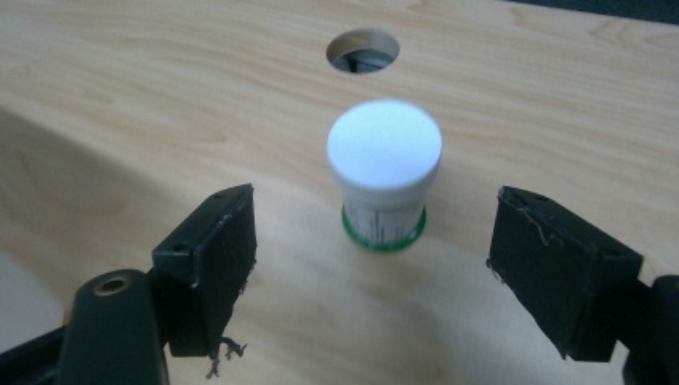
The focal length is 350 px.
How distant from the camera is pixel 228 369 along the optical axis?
0.138 meters

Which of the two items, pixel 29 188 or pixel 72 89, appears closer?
pixel 29 188

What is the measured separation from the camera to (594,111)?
7.41 inches

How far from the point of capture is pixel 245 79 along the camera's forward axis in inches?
9.20

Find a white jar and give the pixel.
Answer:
[385,172]

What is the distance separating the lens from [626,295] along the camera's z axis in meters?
0.067

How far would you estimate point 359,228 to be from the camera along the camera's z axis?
0.150 metres

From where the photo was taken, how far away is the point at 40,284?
16.7 centimetres

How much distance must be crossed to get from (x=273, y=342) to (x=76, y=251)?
0.380ft

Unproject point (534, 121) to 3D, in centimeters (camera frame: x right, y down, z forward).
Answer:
(10.6, -3.9, 18.9)

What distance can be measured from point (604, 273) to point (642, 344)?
14 mm

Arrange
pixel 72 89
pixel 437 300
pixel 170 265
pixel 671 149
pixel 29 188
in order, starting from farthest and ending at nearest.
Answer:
pixel 72 89, pixel 29 188, pixel 671 149, pixel 437 300, pixel 170 265

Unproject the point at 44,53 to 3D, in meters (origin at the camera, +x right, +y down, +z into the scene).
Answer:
(-0.240, -0.112, 0.281)

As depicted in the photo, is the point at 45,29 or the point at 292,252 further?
the point at 45,29

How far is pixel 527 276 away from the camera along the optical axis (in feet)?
0.278

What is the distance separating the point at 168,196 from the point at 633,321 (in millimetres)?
193

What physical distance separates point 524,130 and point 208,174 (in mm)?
173

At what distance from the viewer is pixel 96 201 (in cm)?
19.1
